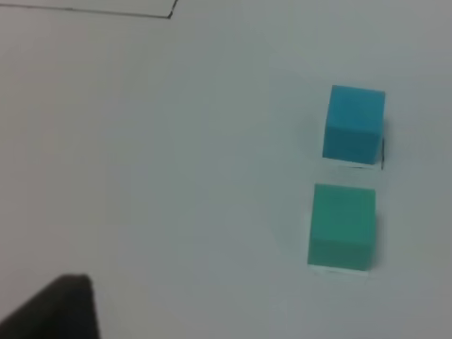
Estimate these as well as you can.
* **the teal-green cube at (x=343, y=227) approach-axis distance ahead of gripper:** 21 centimeters
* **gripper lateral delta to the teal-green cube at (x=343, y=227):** 5 centimeters to the right
